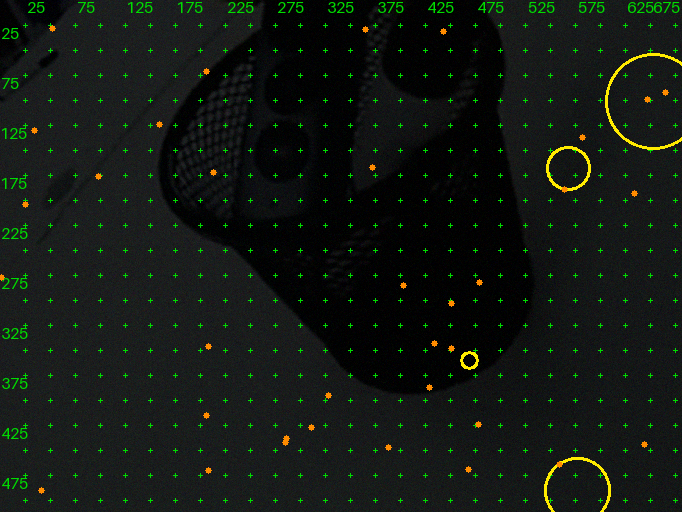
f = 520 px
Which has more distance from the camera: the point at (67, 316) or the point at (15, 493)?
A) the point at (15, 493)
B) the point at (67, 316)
B
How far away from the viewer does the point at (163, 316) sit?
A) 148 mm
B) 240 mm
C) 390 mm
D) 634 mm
B
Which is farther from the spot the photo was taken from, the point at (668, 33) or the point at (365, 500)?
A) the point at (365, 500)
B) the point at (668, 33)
B
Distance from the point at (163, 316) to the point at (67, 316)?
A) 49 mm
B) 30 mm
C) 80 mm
C
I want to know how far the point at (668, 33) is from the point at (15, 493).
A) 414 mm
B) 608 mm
A
